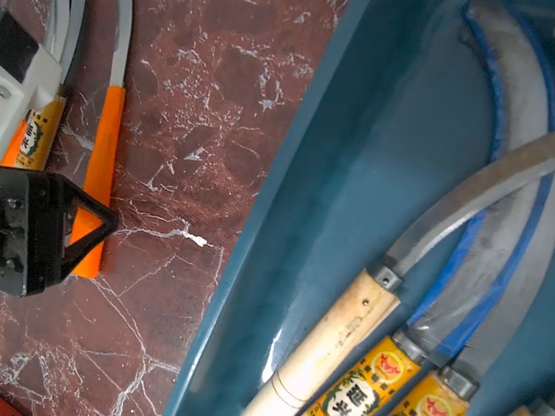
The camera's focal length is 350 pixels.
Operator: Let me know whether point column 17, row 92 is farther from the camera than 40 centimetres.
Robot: nope
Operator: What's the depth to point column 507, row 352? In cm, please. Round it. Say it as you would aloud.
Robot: nineteen centimetres
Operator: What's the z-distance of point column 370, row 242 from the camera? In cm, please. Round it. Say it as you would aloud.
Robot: twenty-one centimetres
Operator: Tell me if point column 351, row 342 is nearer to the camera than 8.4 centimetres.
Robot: nope
